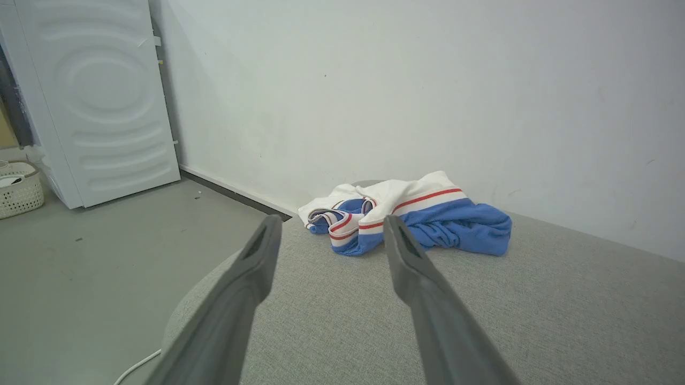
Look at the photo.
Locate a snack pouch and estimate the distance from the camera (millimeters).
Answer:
Snack pouch not found.
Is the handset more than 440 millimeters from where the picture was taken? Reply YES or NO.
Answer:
Not visible.
